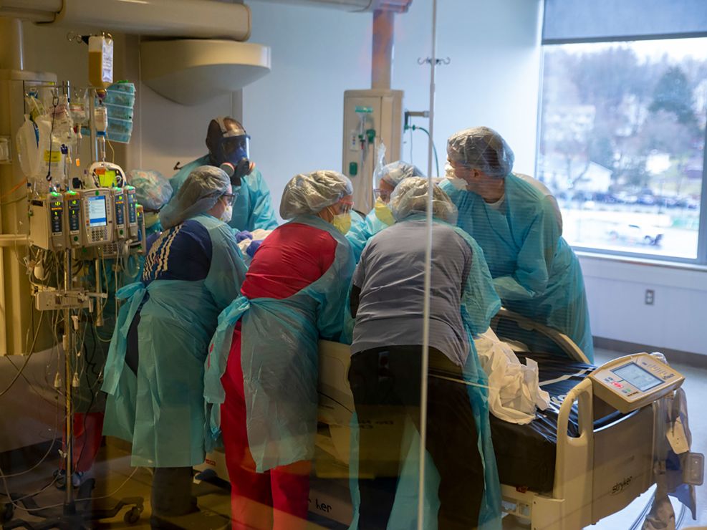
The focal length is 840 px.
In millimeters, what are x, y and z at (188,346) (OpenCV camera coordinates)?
(-546, 270, 2778)

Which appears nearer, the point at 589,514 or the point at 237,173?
the point at 589,514

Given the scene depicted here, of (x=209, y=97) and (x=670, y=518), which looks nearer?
(x=670, y=518)

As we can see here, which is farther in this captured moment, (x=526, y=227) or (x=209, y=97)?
(x=209, y=97)

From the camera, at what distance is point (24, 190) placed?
273 cm

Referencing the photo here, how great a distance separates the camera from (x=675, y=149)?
2129 mm

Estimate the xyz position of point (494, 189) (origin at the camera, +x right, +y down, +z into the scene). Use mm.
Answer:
(395, -211, 2345)

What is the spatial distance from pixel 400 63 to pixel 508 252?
0.70 metres

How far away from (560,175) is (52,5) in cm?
168

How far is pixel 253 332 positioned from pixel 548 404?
3.05 feet

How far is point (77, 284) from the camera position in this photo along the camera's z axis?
284 centimetres

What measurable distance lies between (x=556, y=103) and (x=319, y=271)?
0.84m

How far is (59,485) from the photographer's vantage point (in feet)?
9.76

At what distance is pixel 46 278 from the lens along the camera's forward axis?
9.20 ft

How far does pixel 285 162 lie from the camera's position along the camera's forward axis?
276cm

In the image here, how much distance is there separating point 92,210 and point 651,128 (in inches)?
65.7

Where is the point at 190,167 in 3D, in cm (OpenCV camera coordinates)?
(-55, -33, 280)

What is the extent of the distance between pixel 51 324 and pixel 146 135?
723 mm

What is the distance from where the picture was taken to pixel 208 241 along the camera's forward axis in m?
2.66

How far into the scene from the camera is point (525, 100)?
234cm

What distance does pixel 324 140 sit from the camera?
2705 millimetres
